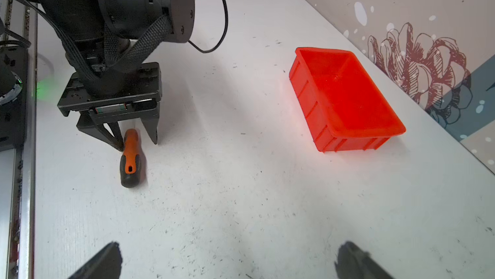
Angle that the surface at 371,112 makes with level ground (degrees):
86
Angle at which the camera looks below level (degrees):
54
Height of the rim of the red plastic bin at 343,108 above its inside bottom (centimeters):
5.9
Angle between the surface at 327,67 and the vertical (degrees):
3
